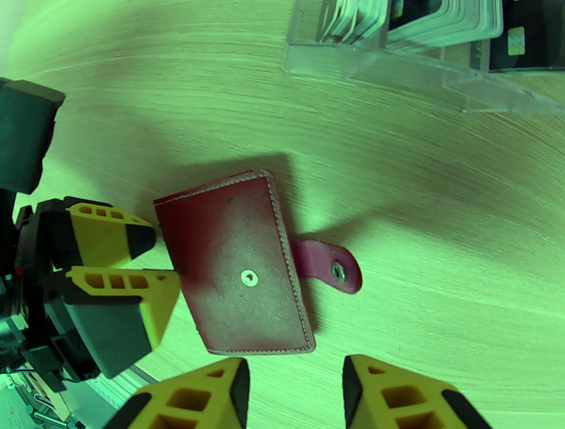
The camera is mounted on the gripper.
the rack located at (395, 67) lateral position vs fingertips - right: 4.6 cm
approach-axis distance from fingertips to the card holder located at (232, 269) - 6.8 cm
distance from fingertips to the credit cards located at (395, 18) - 11.8 cm
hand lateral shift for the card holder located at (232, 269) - left: 3.4 cm
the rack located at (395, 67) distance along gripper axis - 8.1 cm
